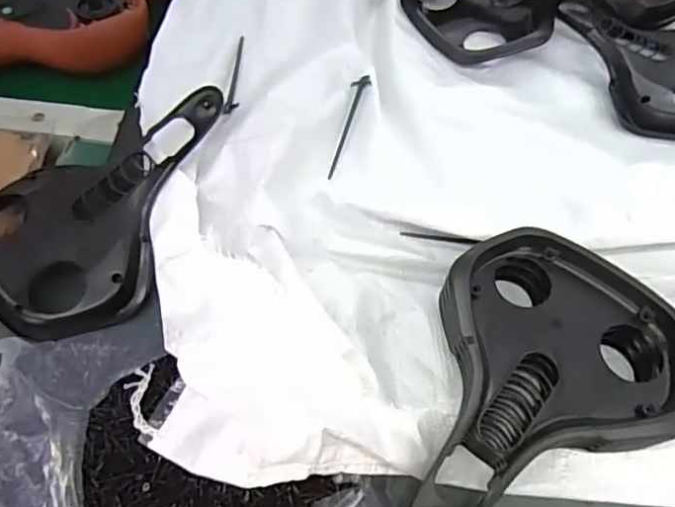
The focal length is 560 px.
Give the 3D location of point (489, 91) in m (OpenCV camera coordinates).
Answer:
(0.151, -0.162, 0.550)

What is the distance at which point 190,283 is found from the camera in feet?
1.416

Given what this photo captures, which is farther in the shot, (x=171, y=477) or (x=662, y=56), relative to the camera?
(x=662, y=56)

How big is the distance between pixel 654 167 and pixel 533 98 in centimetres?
13.4

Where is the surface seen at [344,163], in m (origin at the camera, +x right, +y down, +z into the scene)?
(0.006, -0.081, 0.498)

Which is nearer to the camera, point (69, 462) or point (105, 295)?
point (69, 462)

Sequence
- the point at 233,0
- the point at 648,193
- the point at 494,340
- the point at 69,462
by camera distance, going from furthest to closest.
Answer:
the point at 233,0, the point at 648,193, the point at 494,340, the point at 69,462

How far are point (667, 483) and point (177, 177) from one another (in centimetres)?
44.0

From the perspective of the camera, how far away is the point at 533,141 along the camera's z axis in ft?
1.680

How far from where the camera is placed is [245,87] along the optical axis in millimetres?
551

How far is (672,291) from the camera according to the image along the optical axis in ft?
1.503

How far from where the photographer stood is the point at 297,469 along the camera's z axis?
0.349 m

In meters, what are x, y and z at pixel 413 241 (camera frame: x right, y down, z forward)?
(0.066, -0.011, 0.487)

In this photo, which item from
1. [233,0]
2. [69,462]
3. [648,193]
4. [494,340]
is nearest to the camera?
[69,462]

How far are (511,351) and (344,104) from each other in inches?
10.43

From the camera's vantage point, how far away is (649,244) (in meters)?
0.448

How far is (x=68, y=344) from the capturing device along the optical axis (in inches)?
16.62

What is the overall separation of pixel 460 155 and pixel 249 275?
8.85 inches

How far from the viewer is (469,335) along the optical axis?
39.6 cm

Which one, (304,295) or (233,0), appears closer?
(304,295)

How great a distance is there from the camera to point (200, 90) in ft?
1.597

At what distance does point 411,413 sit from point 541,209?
8.24 inches

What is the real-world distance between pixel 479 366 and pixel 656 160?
25.4cm
